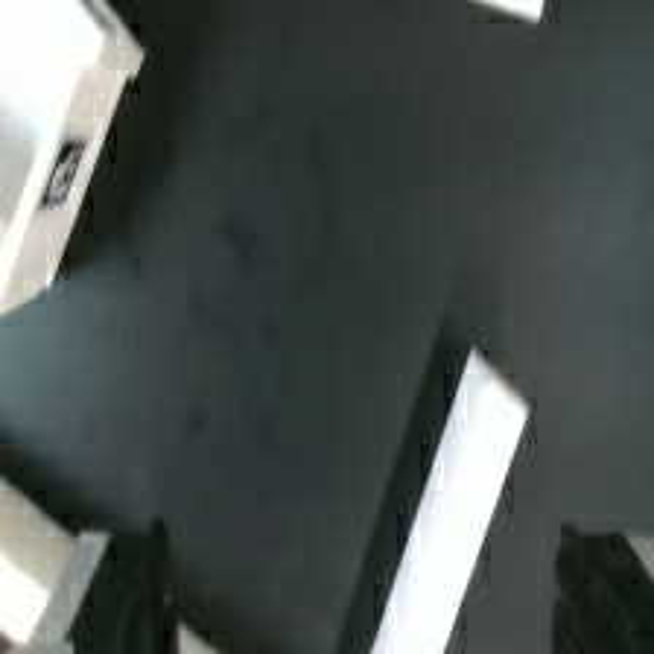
How far into the scene is the spot at pixel x=287, y=118, counting from the camera?
=> 0.231m.
The spot at pixel x=27, y=77 is how far from the spot at pixel x=515, y=86?
=> 0.241m.
What's the camera's distance to the spot at pixel x=497, y=150?
=> 0.234m.
Tell me the distance from the viewpoint to the spot at pixel x=27, y=77.
=> 0.227m.
please estimate depth for the spot at pixel x=620, y=357
=> 0.247m.
Can you estimate how far the spot at pixel x=135, y=97 is from the spot at pixel x=124, y=331?
=> 0.068m.
